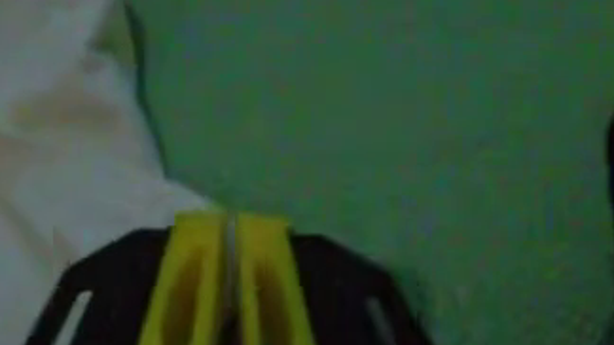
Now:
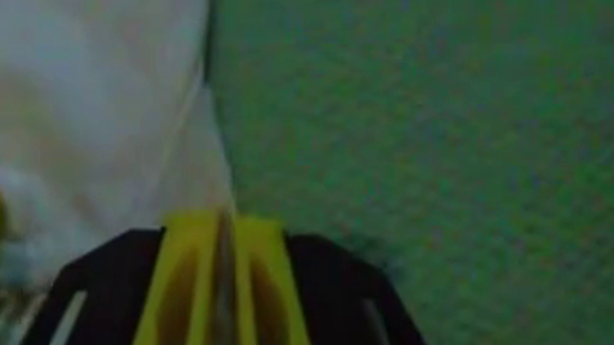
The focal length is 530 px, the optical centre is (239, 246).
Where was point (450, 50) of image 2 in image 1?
[343, 224]
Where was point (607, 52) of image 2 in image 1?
[510, 206]
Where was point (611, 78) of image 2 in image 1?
[510, 236]
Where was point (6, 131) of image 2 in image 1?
out of view
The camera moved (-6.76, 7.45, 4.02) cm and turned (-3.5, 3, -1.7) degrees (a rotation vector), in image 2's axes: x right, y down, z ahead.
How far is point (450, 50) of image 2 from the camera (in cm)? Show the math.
Match in image 1: (343, 224)
Lens distortion: too large to triangulate
Depth by eye ~ 25.8 cm
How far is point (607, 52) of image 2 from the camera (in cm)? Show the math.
Match in image 1: (510, 206)
Lens distortion: too large to triangulate
Depth by eye ~ 24.9 cm
